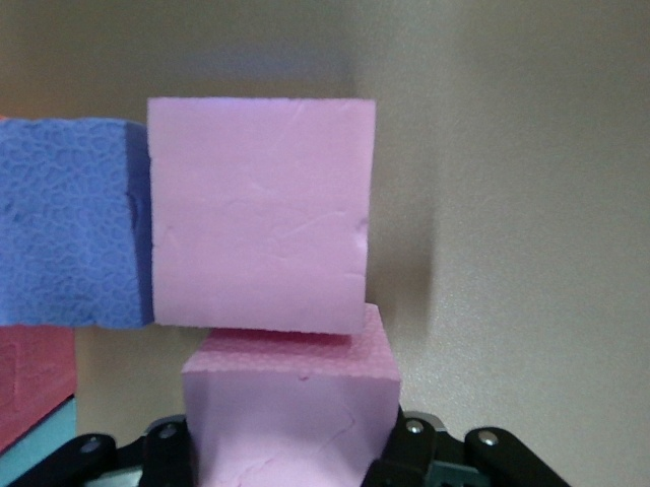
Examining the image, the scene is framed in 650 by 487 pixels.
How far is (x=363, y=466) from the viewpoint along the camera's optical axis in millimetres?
111

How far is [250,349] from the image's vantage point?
11.5 cm

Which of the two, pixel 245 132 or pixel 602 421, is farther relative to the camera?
pixel 602 421

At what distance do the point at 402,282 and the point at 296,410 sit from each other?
7.5 centimetres

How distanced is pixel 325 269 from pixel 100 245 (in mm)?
61

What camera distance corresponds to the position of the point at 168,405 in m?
0.18

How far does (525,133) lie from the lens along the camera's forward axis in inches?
5.97

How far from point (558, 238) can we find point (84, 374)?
0.22m

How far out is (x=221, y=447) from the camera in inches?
4.35

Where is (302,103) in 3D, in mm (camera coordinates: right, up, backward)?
(-6, 35, -97)

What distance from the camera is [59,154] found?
4.04 inches

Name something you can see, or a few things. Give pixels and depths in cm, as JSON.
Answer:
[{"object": "pink block", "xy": [289, 407], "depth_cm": 10.8}]

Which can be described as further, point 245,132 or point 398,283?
point 398,283

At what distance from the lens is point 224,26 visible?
15.3cm

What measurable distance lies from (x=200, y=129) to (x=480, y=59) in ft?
0.36

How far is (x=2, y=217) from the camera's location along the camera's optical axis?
0.11 m

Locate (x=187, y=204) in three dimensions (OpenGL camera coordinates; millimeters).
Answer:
(-36, 11, -102)

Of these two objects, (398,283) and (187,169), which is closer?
(187,169)
